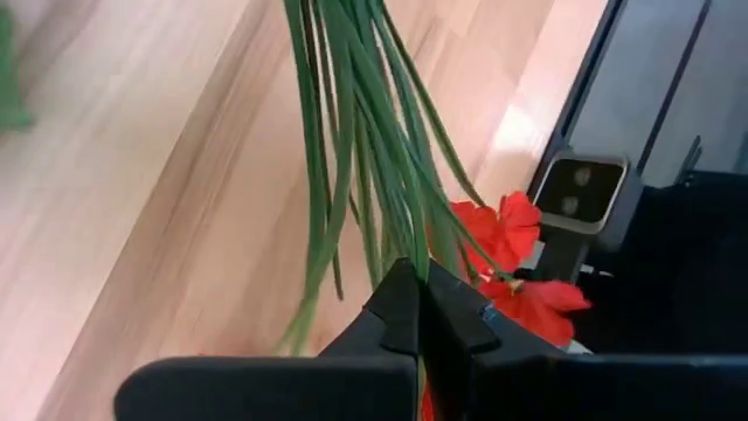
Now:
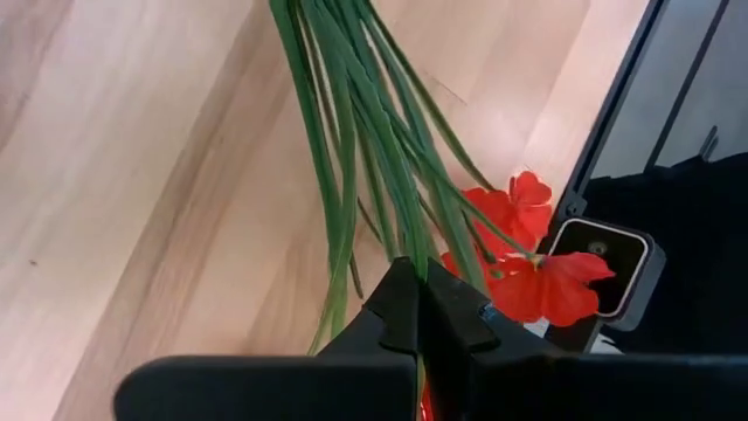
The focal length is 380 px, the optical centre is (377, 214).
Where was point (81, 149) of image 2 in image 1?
[139, 18]
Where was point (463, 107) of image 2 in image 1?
[459, 29]
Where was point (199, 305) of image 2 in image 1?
[231, 177]
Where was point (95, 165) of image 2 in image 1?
[150, 34]
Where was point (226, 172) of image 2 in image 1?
[257, 57]
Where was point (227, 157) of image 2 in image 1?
[258, 44]
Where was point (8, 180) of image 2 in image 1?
[81, 37]
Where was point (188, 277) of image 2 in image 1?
[223, 149]
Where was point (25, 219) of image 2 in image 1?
[92, 73]
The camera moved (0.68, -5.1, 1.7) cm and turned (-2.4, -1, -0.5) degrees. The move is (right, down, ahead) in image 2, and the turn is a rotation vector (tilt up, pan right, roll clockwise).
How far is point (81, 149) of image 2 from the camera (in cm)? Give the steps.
Same point in image 1: (139, 18)
Lens distortion: small
With the camera's turn undone = (139, 18) rotated by (2.4, 1, 0.5) degrees = (145, -2)
Shift in y = -2 - 149 = -151 px
Pixels from centre = -2 - 214 = -216 px
Depth = (focal length * move down - pixels from centre * move ahead) / shift = (380 * (-5.1) - (-216) * 1.7) / (-151) = (-1938 - (-367.2)) / (-151) = -1570.8 / (-151) = 10.4 cm
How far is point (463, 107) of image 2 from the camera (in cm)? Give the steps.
Same point in image 1: (459, 29)
Lens distortion: small
With the camera's turn undone = (459, 29) rotated by (2.4, 1, 0.5) degrees = (470, 9)
Shift in y = 9 - 107 = -98 px
Pixels from centre = 9 - 214 = -205 px
Depth = (focal length * move down - pixels from centre * move ahead) / shift = (380 * (-5.1) - (-205) * 1.7) / (-98) = (-1938 - (-348.5)) / (-98) = -1589.5 / (-98) = 16.2 cm
